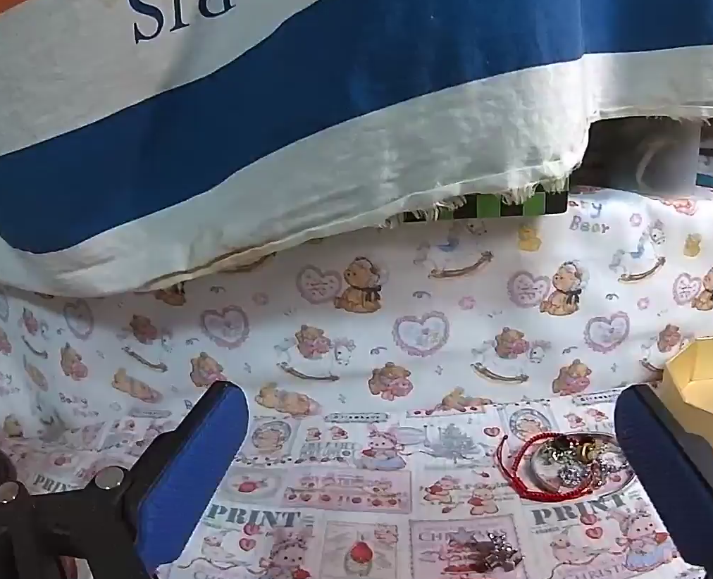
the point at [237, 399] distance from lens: 109 millimeters.
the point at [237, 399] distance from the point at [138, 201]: 162 millimeters.
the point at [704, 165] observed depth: 306 millimeters.
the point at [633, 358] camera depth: 272 millimeters.
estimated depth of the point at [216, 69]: 203 millimeters.
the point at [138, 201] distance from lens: 219 millimeters.
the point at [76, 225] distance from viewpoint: 212 millimeters.
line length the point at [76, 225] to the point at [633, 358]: 382 millimeters.
